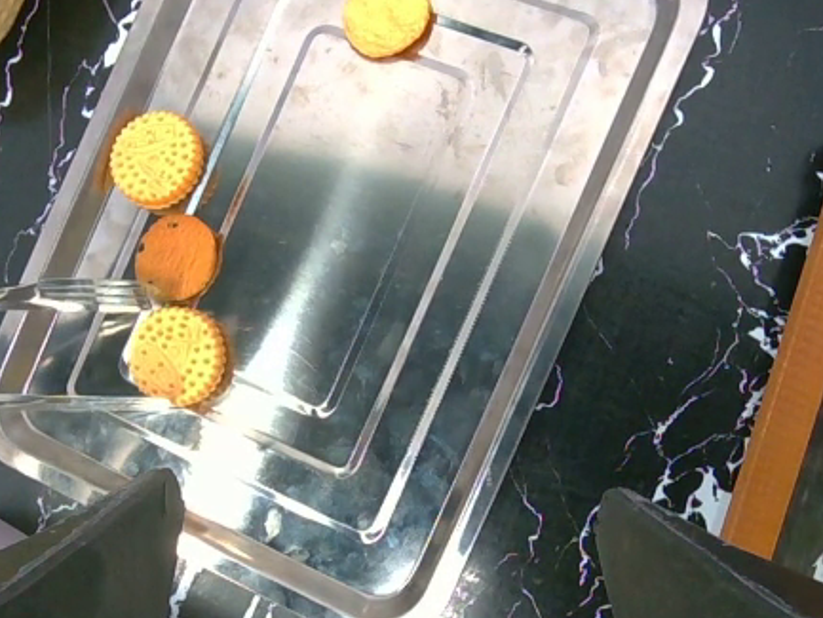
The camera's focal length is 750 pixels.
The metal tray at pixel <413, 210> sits 23.3 centimeters from the gripper's fingertips.
